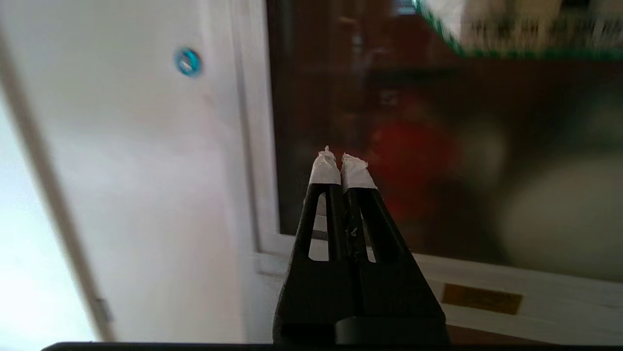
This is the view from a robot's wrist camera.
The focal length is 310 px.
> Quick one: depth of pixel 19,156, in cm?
Around 78.0 centimetres.
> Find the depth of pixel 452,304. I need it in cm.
Estimated at 42.0 centimetres.
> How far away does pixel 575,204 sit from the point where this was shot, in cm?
About 34.9 centimetres.
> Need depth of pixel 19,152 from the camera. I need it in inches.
It's roughly 30.5 inches from the lens.
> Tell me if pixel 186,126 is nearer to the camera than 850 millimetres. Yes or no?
yes
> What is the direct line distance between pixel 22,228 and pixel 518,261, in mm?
The distance is about 1199 millimetres.
